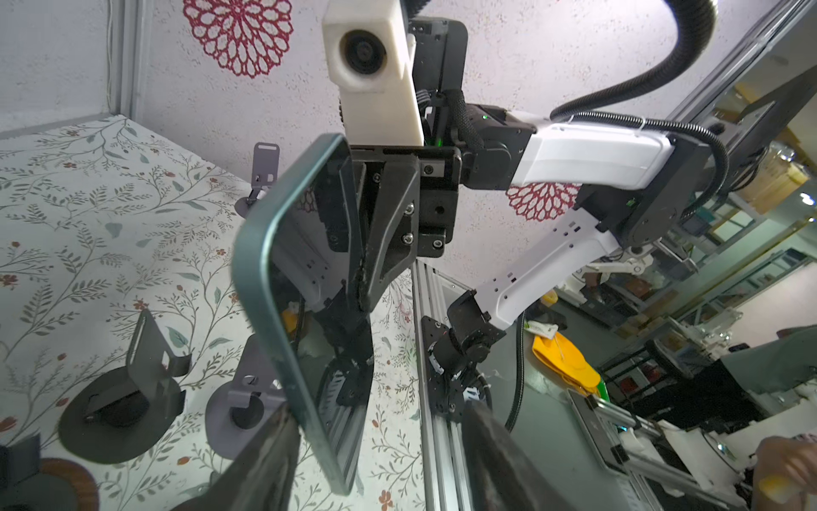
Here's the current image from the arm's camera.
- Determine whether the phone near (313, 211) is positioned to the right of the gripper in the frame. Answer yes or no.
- no
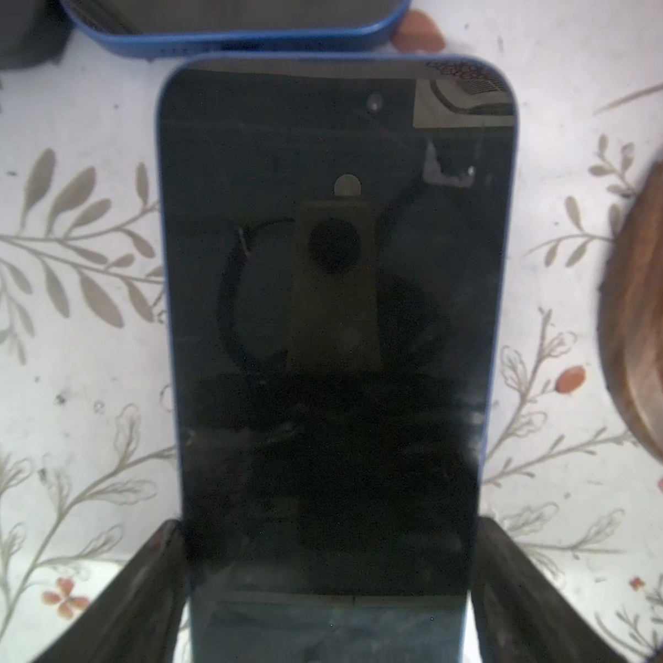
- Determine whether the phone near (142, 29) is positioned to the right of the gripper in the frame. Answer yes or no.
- no
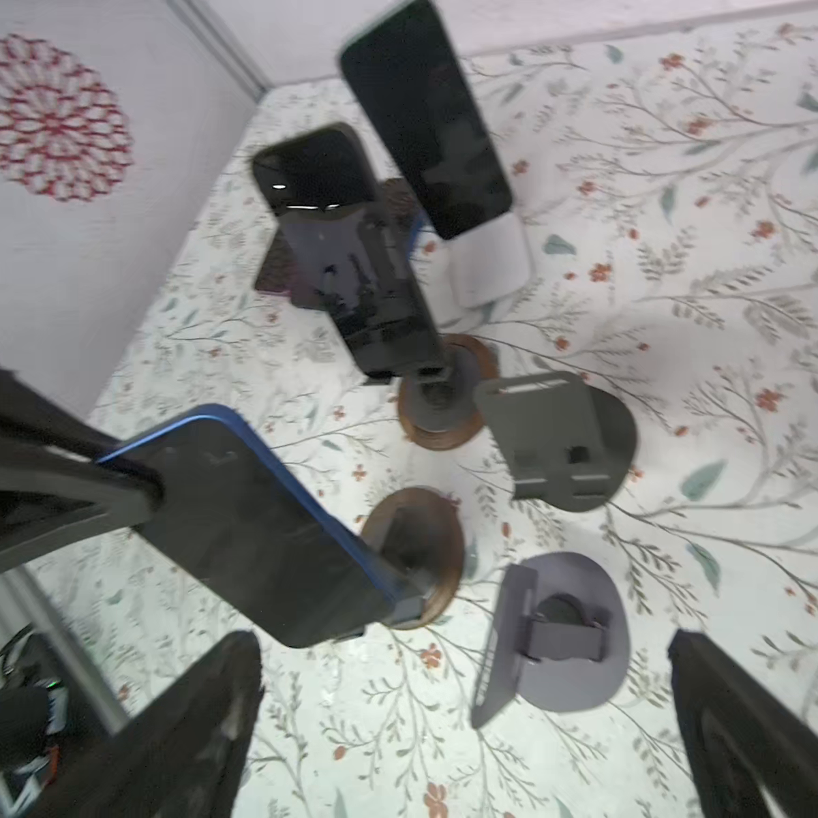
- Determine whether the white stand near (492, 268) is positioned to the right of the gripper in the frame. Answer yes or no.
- yes
